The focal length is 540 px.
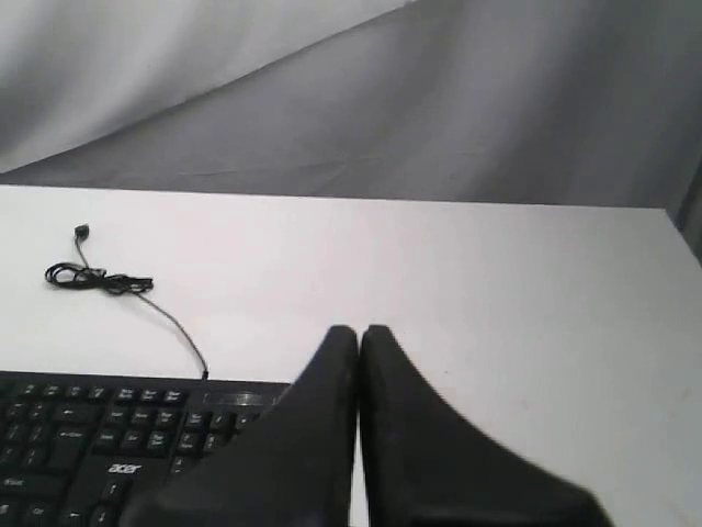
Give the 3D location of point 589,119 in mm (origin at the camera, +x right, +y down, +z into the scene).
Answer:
(383, -195, 872)

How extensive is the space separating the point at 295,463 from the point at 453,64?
2.787ft

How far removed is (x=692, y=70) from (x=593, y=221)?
0.36m

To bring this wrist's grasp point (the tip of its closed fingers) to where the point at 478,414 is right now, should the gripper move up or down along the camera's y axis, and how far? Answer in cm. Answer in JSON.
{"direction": "down", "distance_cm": 10.5}

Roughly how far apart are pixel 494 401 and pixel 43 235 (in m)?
0.54

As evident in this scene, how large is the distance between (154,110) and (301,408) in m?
0.95

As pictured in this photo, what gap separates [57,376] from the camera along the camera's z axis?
0.45m

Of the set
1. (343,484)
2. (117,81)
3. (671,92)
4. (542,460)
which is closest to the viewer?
(343,484)

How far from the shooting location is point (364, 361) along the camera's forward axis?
0.10m

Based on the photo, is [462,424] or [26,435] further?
[26,435]

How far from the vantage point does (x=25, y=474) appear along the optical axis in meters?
0.38

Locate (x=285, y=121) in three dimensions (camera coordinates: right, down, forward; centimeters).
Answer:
(-11.1, -20.6, 92.9)

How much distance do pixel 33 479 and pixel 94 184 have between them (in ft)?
2.52

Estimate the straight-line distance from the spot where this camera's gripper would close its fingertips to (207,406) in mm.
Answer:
336

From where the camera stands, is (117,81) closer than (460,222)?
No

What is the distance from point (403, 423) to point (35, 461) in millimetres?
411

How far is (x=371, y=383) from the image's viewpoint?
0.09m

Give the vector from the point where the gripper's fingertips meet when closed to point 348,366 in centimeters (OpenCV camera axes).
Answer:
(-0.2, -1.2, -2.5)

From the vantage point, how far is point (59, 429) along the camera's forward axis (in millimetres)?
408

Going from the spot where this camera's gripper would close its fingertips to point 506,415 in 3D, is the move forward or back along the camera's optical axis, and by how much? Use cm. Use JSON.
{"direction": "forward", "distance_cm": 31.5}

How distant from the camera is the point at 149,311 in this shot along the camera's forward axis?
53.7 centimetres

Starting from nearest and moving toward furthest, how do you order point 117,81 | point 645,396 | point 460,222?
point 645,396, point 460,222, point 117,81

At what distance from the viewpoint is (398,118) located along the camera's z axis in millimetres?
910

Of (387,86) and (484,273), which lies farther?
(387,86)

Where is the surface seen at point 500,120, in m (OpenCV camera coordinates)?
(0.248, -0.199, 0.894)

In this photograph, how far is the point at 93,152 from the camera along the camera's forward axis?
99.8 centimetres

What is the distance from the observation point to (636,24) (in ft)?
2.54
